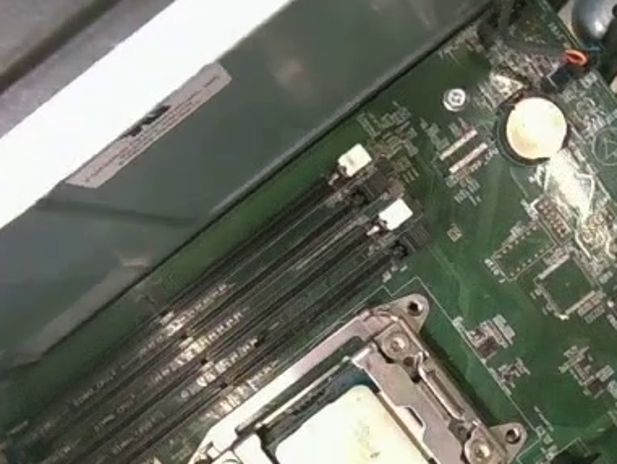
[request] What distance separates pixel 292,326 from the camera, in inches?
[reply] Approx. 8.5 inches
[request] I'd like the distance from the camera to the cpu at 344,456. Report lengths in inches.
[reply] Approx. 8.2 inches
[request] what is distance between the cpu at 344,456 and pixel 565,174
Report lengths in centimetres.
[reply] Approx. 12.2 centimetres
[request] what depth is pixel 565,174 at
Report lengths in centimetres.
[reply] Approx. 21.4 centimetres
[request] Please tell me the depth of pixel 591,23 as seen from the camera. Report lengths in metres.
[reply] Approx. 0.229 metres
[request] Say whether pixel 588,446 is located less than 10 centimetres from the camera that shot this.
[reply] No
